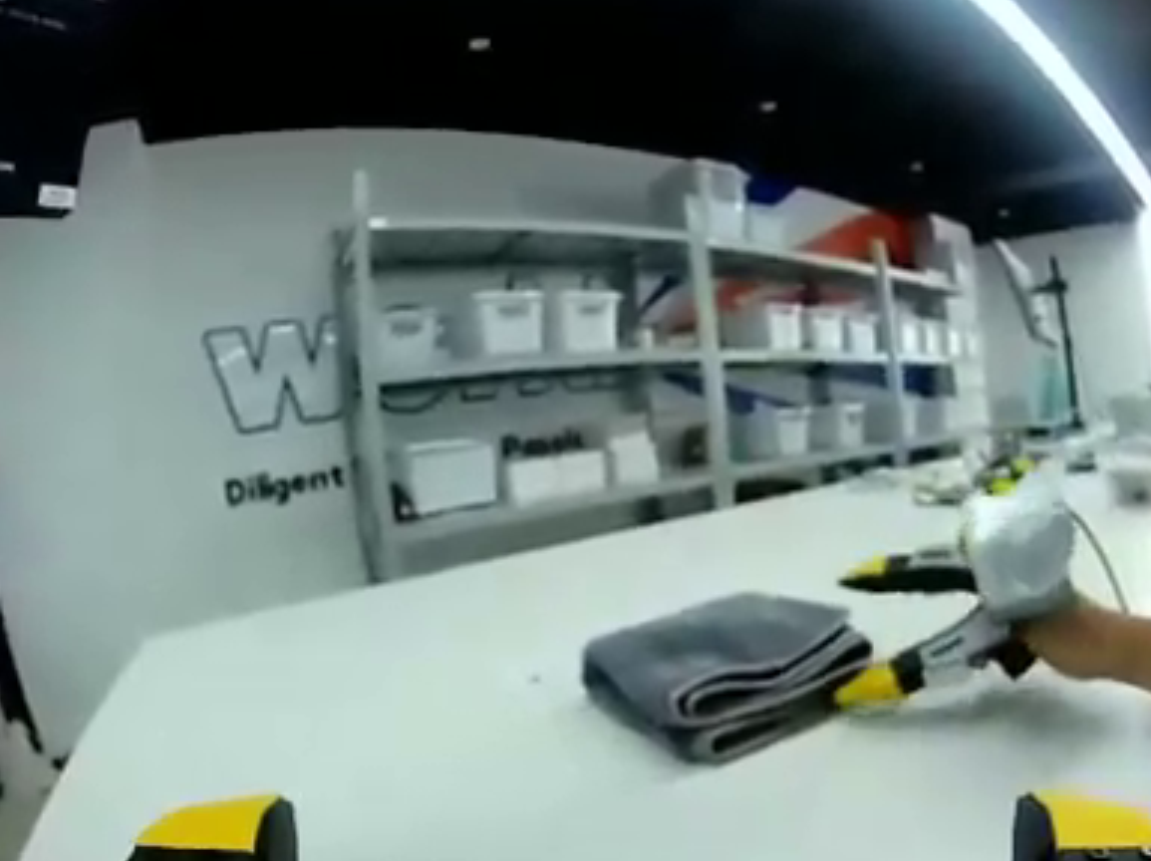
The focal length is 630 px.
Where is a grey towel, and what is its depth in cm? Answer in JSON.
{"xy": [736, 674], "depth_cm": 41.4}
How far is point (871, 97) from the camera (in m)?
2.881
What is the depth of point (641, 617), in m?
0.728
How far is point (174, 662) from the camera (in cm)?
66.3
